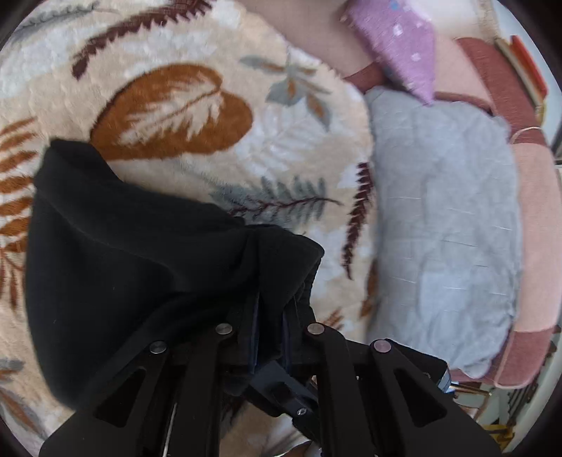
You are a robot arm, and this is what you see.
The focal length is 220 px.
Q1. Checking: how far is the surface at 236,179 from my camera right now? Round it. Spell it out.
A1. Nineteen centimetres.

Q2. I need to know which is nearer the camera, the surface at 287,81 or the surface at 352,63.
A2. The surface at 287,81.

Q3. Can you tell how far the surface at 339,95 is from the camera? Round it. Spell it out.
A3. Thirty-three centimetres.

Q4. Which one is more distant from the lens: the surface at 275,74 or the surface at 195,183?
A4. The surface at 275,74.

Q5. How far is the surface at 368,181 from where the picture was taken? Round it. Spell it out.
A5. Thirty-five centimetres.

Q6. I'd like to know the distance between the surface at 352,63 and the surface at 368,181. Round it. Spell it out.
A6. Twenty-four centimetres.

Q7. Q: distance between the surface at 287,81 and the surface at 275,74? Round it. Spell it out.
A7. Two centimetres.

